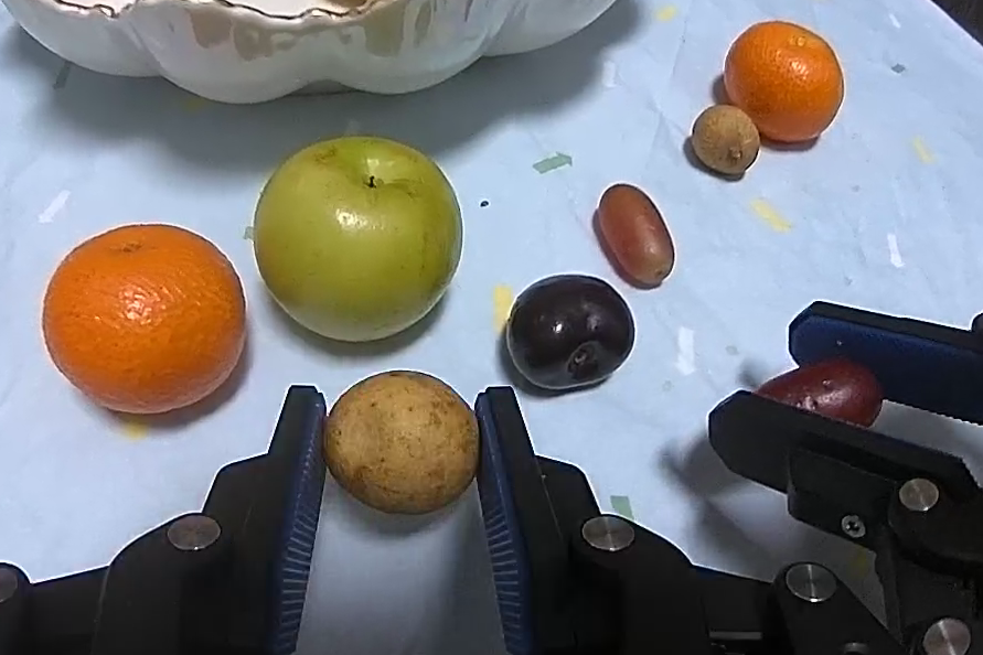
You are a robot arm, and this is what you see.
Which is the smaller physical object here, the green apple or the small dark fruit at x=569, y=333?
The small dark fruit.
Horizontal direction for moving the small dark fruit at x=569, y=333 to the green apple? (left/right)
Left.
To get the green apple onto the small dark fruit at x=569, y=333, is the required image direction down or up?
Down.
